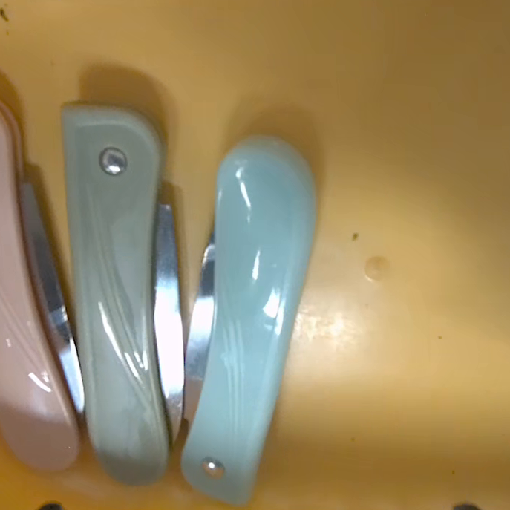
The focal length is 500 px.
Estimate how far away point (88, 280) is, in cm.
12.4
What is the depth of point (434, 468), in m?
0.143
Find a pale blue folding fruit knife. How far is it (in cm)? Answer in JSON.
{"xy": [263, 238], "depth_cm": 11.5}
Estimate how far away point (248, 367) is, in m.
0.128
